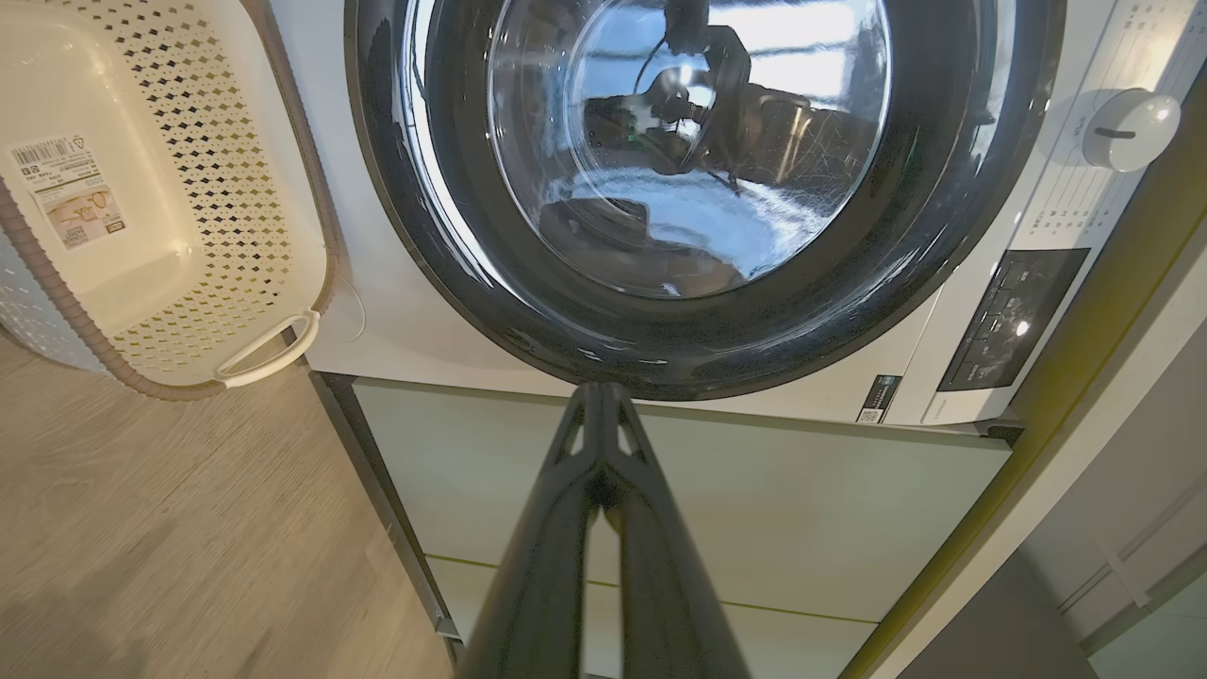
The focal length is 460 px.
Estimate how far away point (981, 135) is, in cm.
30.3
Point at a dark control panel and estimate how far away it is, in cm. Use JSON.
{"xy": [1014, 316], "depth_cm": 39.3}
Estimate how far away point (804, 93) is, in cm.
33.7
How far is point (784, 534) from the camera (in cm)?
59.6
